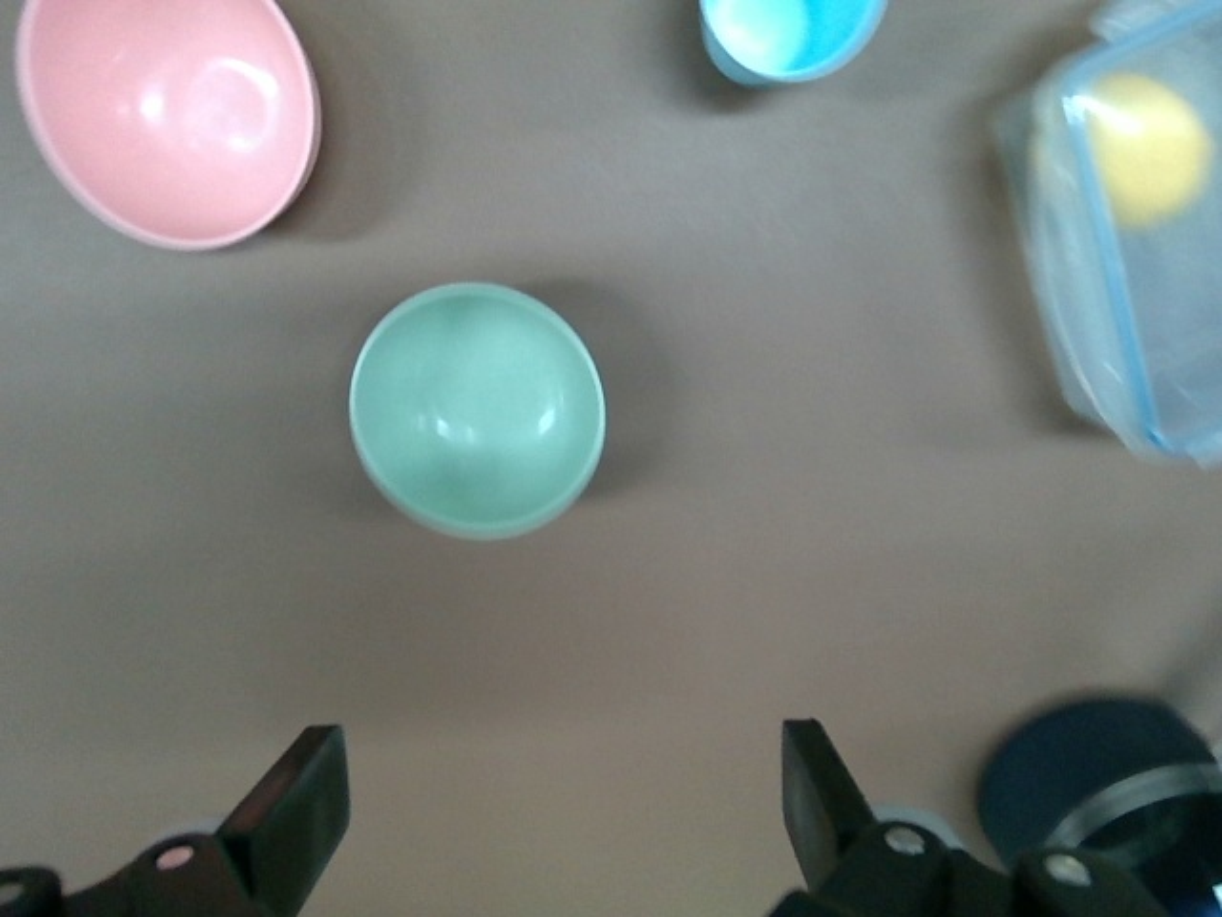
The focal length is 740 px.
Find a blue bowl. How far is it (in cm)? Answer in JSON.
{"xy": [760, 42], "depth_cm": 37.3}
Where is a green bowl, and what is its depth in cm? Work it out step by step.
Pixel: (478, 409)
Edges: (350, 410), (604, 410)
Size in the image = 604 - 350 = 254 px
Physical size ~ 13.9 cm
Distance from the camera = focal length * physical size / size in the image = 740 * 13.9 / 254 = 40.5 cm
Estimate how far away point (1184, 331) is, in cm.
39.9
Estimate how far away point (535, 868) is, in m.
0.546
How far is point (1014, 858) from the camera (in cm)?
47.6
